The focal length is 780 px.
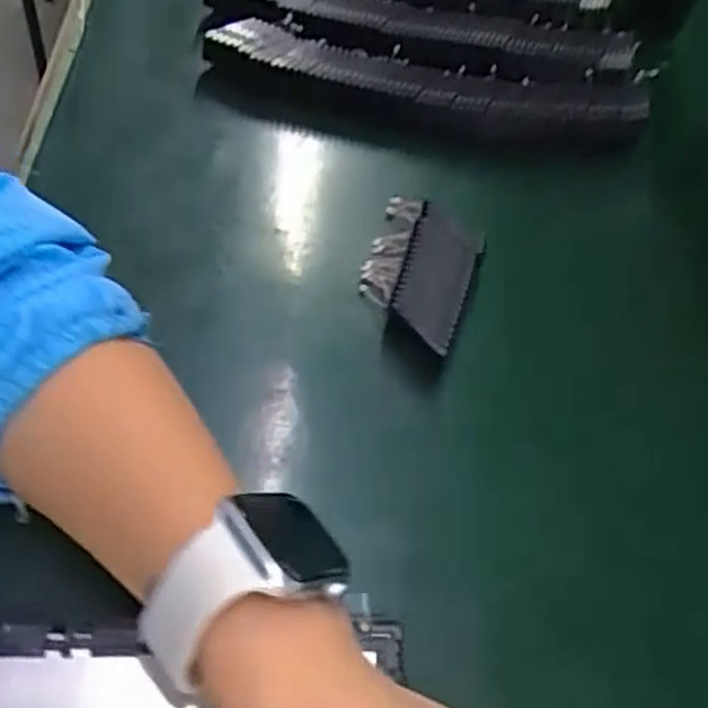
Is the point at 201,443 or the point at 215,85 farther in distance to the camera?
the point at 215,85

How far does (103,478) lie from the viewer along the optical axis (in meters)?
0.267

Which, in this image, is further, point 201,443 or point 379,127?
point 379,127

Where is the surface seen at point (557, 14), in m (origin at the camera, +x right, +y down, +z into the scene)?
(0.131, -0.219, 0.507)

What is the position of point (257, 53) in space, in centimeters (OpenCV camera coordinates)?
(-5.5, -17.2, 44.2)

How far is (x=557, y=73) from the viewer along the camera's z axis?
1.567 feet

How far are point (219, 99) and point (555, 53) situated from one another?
20.7 centimetres

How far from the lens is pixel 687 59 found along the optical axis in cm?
59.1

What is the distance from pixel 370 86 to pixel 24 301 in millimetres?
260

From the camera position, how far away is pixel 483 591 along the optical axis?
0.350m

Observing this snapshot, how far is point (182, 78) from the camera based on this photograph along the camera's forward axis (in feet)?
1.482

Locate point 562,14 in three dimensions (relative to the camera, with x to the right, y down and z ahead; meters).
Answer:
(0.134, -0.220, 0.510)

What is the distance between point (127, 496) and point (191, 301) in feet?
0.503

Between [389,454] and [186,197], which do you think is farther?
[186,197]

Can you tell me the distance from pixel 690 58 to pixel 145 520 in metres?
0.535

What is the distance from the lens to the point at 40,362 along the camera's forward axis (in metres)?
0.267

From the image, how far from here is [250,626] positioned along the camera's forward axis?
9.16 inches

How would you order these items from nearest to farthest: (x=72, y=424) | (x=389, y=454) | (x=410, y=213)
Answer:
(x=72, y=424) < (x=389, y=454) < (x=410, y=213)

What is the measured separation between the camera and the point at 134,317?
0.974 ft

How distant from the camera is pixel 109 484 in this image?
10.52 inches

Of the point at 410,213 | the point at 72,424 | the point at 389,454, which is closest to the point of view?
the point at 72,424
